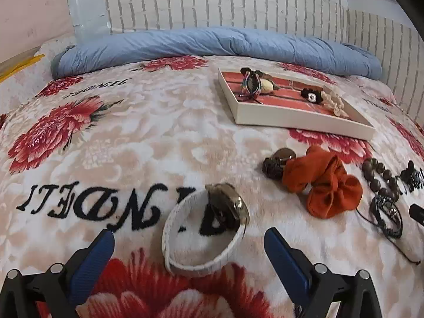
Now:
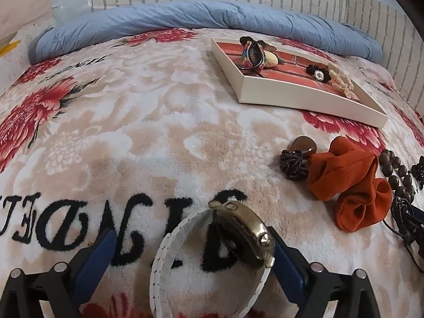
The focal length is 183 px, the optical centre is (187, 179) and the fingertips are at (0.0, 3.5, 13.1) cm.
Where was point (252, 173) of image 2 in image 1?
[240, 173]
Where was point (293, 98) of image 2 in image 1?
[282, 119]
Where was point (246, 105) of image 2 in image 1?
[241, 126]
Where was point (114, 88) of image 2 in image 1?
[137, 109]
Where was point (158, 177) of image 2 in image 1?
[172, 174]
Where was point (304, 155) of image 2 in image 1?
[283, 161]
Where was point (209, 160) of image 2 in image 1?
[209, 164]
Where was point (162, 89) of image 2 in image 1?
[176, 112]
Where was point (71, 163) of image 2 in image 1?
[104, 162]
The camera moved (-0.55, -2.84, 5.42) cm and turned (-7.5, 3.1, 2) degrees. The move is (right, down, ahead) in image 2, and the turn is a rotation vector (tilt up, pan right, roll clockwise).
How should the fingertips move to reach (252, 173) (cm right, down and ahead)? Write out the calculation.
Same point in image 1: (240, 173)
Lens distortion: small
Corrected for the turn = (240, 173) rotated by (7.5, -3.1, -2) degrees = (229, 147)
Shift in y = 147 - 173 = -26 px
Pixels from centre = 147 - 179 = -32 px
Depth = (focal length · move down - pixels from centre · move ahead) / shift = (183 · (-2.84) - (-32) · 5.42) / (-26) = (-519.72 - (-173.44)) / (-26) = -346.28 / (-26) = 13.3 cm
Right of the camera ≈ 4.9 cm
Down from the camera ≈ -0.5 cm
Offset = (right, down, depth) - fingertips = (4.9, -0.5, 13.3) - (0.0, 3.5, 13.1) = (4.9, -4.0, 0.2) cm
Would the fingertips close on that exact spot? no
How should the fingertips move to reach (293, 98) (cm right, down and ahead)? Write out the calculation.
Same point in image 1: (282, 119)
Lens distortion: too large to triangulate
Estimated depth ≈ 17.8 cm
Right of the camera ≈ 12.8 cm
Down from the camera ≈ -9.7 cm
Offset = (right, down, depth) - fingertips = (12.8, -9.7, 17.8) - (0.0, 3.5, 13.1) = (12.8, -13.2, 4.7) cm
Would the fingertips close on that exact spot? no
